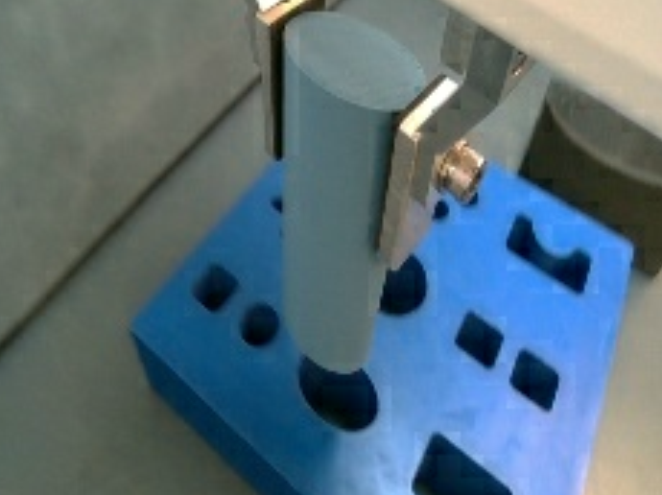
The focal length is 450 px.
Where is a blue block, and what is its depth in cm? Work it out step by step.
Pixel: (519, 433)
Endpoints: (134, 332), (593, 432)
Size in the image = sqrt((593 - 134)^2 + (432 - 332)^2) = 470 px
Physical size: about 24.9 cm
Depth = focal length * physical size / size in the image = 450 * 24.9 / 470 = 23.8 cm
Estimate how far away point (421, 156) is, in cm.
11.3
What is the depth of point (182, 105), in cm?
39.2
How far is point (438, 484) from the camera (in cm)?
25.6
